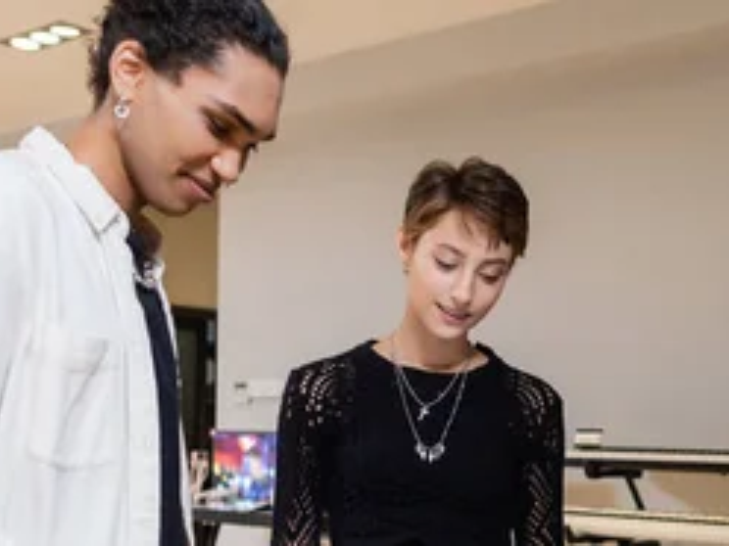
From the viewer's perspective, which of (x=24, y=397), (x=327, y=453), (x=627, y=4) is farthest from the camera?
(x=627, y=4)

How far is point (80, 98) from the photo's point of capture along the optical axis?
5501 millimetres

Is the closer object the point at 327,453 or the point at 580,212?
the point at 327,453

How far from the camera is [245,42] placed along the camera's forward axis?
1024 mm

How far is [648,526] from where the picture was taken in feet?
11.3

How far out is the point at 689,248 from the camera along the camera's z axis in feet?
12.9

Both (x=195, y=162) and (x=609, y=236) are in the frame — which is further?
(x=609, y=236)

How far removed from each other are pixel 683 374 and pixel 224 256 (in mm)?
2218

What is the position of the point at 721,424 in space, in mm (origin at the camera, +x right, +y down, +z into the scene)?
(977, 415, 3839)

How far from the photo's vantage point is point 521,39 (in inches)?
158

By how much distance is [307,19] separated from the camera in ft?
13.9

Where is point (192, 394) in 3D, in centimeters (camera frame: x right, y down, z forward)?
(-101, 72, 857)

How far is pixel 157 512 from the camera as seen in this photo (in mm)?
1012

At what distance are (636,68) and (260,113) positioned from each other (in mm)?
3153

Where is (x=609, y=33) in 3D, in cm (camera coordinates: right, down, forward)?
(66, -64, 377)

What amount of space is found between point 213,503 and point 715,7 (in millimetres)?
2240

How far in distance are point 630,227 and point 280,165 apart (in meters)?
1.63

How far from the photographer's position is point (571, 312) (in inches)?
167

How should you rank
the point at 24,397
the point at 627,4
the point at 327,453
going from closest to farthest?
the point at 24,397
the point at 327,453
the point at 627,4

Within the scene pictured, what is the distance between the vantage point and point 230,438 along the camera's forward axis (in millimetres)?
4761

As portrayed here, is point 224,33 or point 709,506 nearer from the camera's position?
point 224,33

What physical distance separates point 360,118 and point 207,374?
13.1 ft

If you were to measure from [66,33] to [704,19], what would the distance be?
2.00 meters
